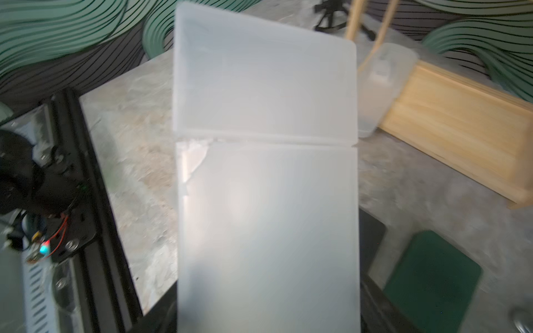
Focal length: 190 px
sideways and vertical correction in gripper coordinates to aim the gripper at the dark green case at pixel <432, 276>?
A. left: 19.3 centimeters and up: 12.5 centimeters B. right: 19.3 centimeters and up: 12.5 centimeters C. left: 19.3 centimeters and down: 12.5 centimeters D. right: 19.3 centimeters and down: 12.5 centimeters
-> D. right: 19.3 centimeters and down: 12.5 centimeters
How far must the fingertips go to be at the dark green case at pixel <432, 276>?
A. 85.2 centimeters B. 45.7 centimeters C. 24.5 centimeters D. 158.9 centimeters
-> C. 24.5 centimeters
